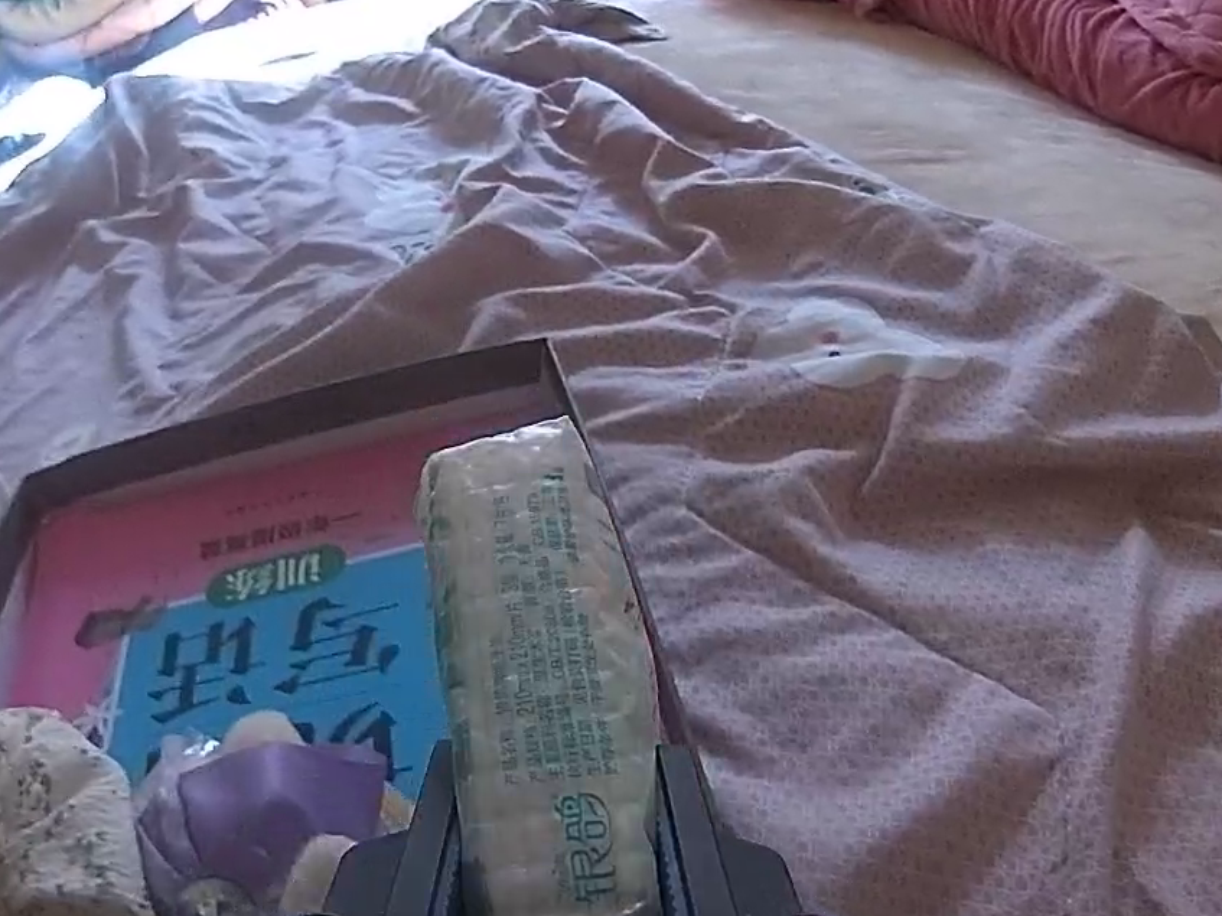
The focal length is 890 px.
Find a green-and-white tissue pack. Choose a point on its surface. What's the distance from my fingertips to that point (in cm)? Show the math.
Where the fingertips would meet: pixel (576, 784), depth ≈ 12.9 cm
Green-and-white tissue pack: pixel (537, 648), depth ≈ 10.9 cm
Forward = object depth - fingertip depth = 10.9 - 12.9 = -2.0 cm
Right of the fingertips ≈ -0.5 cm
Down from the fingertips ≈ -2.3 cm
Distance = √(forward² + right² + down²) = √((-2.0)² + (-0.5)² + (-2.3)²) = 3.1 cm
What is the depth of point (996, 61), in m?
0.66
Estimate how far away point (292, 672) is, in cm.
26.0
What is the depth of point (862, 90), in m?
0.63
